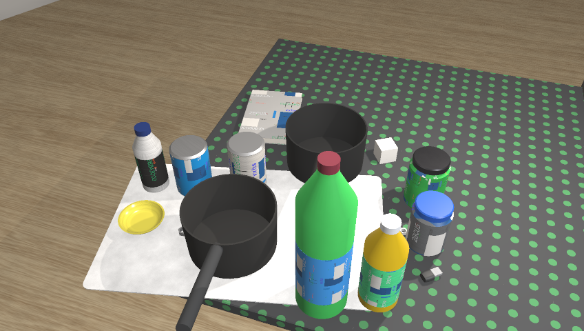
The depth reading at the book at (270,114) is 1.238 m.
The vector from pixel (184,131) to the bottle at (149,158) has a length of 1.346 m.
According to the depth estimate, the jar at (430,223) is 0.883 m from the camera.
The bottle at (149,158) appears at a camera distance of 1.004 m.
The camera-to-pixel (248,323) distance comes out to 1.613 m.
